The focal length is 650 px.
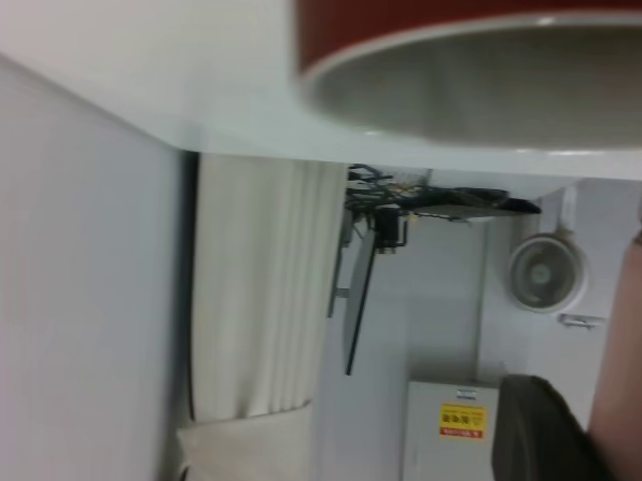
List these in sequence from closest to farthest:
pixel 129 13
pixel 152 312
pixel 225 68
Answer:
1. pixel 129 13
2. pixel 225 68
3. pixel 152 312

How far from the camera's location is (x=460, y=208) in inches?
91.71

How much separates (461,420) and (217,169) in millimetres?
3825

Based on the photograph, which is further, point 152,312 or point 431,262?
point 431,262

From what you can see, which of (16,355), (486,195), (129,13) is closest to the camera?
(129,13)

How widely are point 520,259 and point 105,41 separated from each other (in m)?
3.49

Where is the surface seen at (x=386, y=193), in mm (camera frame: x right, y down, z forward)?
(234, -171, 2356)

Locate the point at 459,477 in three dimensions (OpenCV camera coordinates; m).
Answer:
(0.894, 1.535, 4.273)

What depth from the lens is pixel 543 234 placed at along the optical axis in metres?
3.50

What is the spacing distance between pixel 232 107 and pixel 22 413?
296 mm

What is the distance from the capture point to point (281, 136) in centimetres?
60.4

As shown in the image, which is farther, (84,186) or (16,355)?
(84,186)

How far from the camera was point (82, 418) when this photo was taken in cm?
64.5

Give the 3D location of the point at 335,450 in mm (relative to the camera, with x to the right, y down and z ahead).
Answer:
(102, 1479, 4618)

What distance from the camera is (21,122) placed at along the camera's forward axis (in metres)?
0.47

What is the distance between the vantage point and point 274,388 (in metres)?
0.93

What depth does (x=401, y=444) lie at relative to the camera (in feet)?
14.85

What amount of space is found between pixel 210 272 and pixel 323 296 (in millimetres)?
181

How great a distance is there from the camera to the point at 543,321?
4.46 metres

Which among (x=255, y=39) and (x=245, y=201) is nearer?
(x=255, y=39)

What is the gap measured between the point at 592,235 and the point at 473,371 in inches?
53.74

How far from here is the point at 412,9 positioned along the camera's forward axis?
3.17 inches

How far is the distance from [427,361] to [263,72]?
4400 mm
